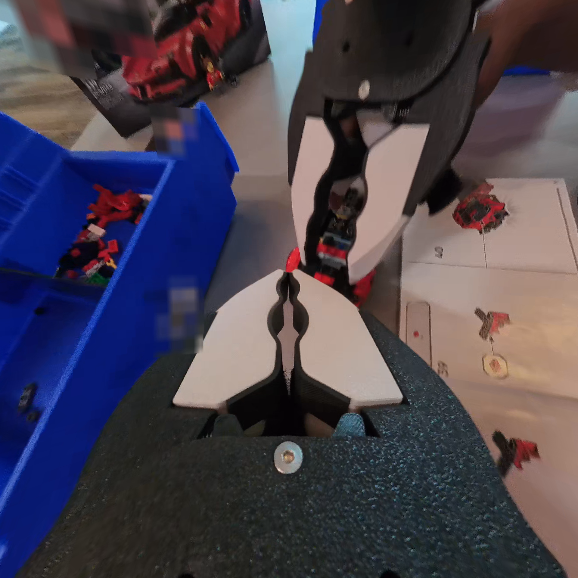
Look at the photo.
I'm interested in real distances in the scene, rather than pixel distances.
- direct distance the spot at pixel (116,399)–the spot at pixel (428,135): 21 cm.
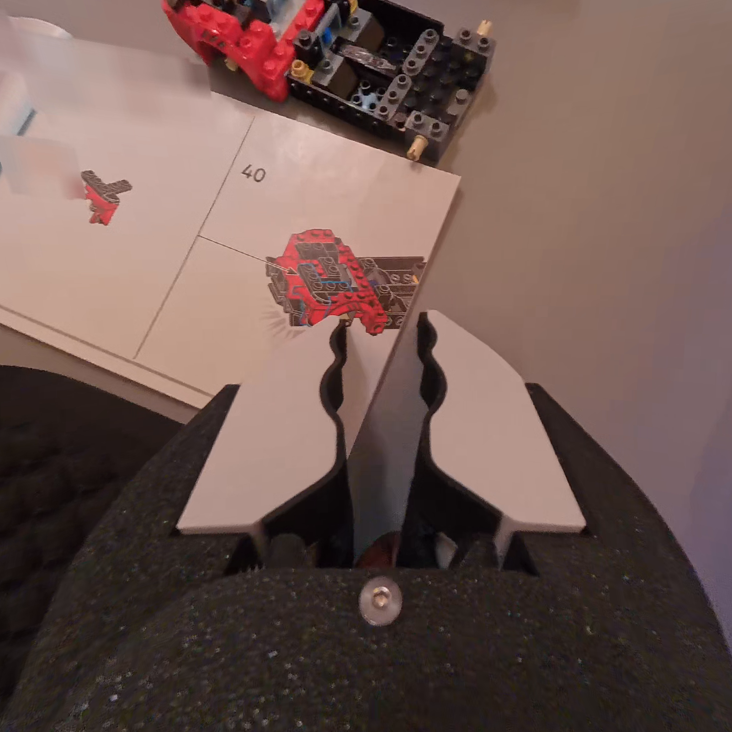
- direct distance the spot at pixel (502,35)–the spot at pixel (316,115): 9 cm.
